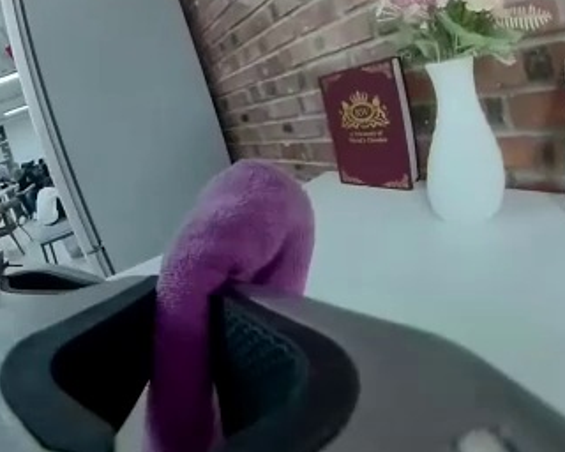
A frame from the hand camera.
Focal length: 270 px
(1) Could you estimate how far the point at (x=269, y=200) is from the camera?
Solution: 113 mm
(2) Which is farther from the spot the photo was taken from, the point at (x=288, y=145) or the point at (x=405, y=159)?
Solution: the point at (x=288, y=145)
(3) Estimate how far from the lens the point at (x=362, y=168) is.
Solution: 530 mm
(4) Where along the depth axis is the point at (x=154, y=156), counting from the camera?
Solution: 708 mm
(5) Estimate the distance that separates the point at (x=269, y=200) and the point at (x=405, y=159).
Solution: 418 mm
